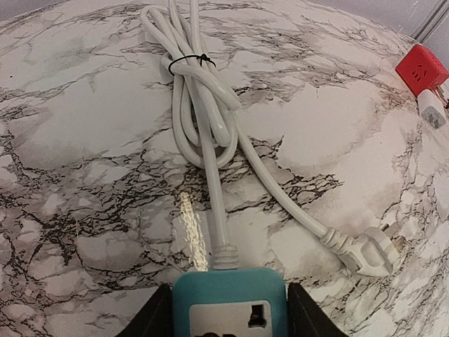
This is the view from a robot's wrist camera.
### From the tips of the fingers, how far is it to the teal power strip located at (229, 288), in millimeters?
7 millimeters

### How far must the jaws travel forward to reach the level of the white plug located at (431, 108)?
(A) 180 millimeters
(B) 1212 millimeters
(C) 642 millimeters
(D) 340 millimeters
A

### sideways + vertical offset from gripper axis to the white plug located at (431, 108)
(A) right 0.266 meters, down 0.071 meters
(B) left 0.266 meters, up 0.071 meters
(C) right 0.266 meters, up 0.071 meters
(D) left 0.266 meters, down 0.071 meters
C

